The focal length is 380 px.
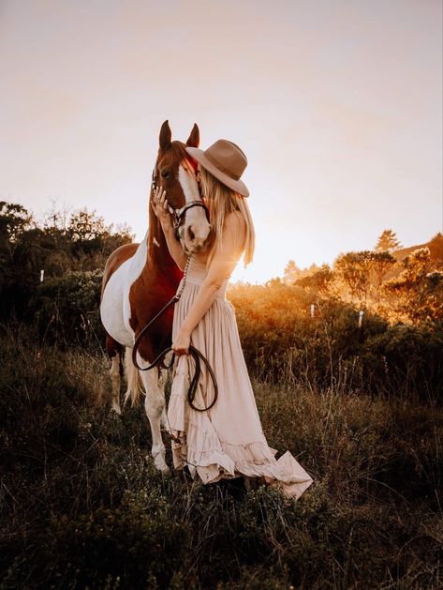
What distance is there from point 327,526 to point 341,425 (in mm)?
1592

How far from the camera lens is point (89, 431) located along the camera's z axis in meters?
3.06

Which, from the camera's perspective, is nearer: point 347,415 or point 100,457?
point 100,457

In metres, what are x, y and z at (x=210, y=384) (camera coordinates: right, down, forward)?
(-0.07, 0.54, 2.31)

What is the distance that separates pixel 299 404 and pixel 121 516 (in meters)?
2.18

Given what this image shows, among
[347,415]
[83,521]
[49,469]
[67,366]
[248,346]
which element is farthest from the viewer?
[248,346]

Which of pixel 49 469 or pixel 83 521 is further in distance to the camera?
pixel 49 469

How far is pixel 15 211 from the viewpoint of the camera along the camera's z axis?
12.9m

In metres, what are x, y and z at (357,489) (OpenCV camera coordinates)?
(1.00, 1.43, 2.81)

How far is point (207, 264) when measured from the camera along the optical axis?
2289 mm

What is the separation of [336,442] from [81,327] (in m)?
5.71

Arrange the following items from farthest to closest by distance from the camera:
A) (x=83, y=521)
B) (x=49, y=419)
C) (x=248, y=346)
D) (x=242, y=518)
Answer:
(x=248, y=346), (x=49, y=419), (x=242, y=518), (x=83, y=521)

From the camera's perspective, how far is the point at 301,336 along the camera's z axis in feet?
19.0

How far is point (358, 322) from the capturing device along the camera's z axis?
5.98 meters

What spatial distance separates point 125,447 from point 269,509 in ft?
5.18

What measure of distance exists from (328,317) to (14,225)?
35.0ft

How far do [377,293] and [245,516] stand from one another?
9.88 meters

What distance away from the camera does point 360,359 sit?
525 centimetres

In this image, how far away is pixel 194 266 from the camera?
2.41 metres

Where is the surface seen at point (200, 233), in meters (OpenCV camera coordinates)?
(-0.12, -0.36, 2.21)

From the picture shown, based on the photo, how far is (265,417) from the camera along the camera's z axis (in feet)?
11.9

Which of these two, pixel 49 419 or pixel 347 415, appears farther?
pixel 347 415

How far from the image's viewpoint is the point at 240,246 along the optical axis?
2166mm
